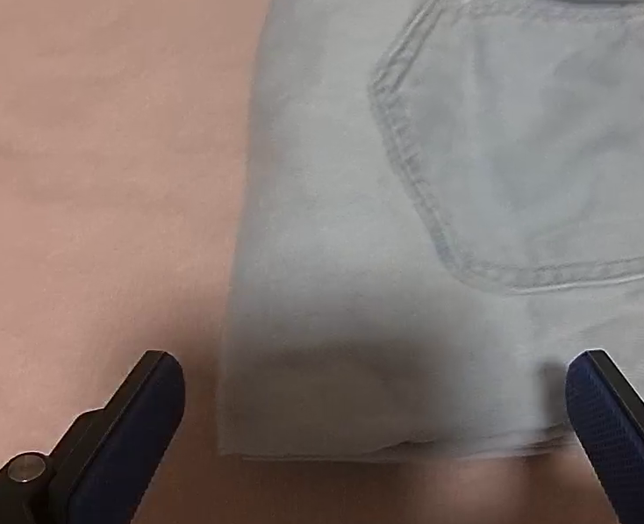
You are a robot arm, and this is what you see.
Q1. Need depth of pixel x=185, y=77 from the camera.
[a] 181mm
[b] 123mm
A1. [a] 181mm

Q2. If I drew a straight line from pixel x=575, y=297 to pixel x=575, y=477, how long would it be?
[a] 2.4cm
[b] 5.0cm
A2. [b] 5.0cm

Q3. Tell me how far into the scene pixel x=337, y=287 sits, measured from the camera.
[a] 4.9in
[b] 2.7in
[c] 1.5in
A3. [a] 4.9in

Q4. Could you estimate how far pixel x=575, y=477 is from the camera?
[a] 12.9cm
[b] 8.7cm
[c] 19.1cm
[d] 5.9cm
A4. [a] 12.9cm

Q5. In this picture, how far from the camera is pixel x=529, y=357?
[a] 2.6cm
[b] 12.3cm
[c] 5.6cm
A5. [b] 12.3cm

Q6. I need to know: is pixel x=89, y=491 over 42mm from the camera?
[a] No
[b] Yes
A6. [b] Yes

